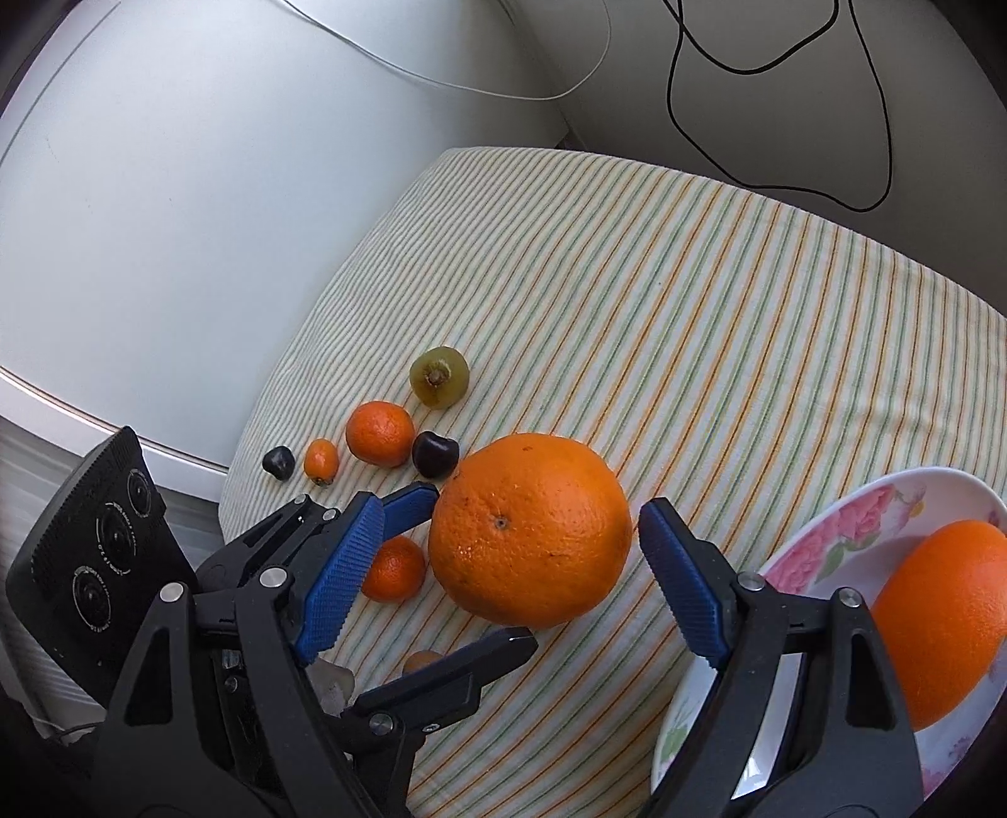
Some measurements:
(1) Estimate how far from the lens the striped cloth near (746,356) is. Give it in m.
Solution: 0.148 metres
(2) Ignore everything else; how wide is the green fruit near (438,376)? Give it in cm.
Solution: 3.2 centimetres
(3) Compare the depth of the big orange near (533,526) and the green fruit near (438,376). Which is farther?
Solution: The green fruit
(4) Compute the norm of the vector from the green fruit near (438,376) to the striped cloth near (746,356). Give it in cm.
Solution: 14.8 centimetres
